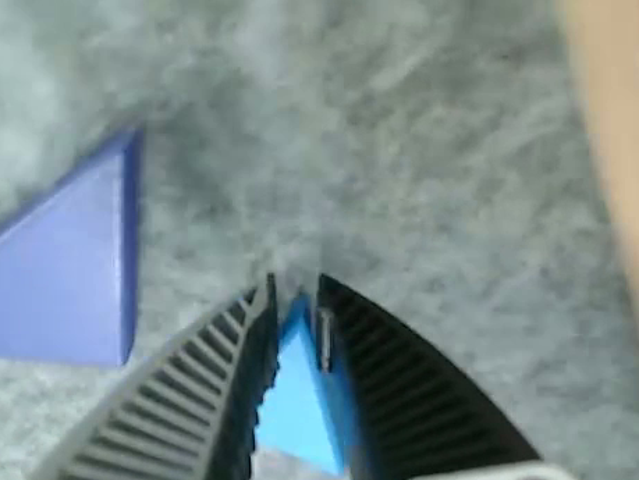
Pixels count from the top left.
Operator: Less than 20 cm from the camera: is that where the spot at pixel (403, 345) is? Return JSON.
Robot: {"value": true}
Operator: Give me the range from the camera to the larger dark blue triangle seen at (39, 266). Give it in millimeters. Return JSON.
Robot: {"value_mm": 112}
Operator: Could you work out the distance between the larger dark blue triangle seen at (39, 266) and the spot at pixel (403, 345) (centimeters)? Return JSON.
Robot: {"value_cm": 6.4}
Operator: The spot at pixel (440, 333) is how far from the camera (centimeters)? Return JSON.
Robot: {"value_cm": 13.2}
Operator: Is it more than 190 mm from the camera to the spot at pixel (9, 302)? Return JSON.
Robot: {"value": false}
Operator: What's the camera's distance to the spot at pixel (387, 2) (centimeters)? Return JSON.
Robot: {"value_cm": 9.5}
